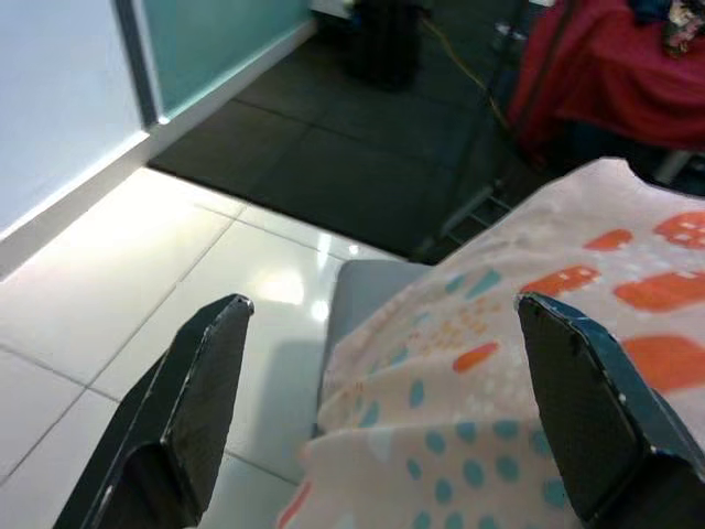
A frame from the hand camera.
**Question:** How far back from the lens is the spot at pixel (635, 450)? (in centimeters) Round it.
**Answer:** 7

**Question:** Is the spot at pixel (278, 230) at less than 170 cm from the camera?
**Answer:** yep

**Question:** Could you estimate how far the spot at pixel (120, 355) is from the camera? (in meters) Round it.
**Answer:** 0.96

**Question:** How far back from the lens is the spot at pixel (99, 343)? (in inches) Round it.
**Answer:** 38

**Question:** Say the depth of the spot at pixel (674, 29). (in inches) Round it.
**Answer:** 48

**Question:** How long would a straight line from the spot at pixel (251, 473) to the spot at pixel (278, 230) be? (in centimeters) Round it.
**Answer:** 63

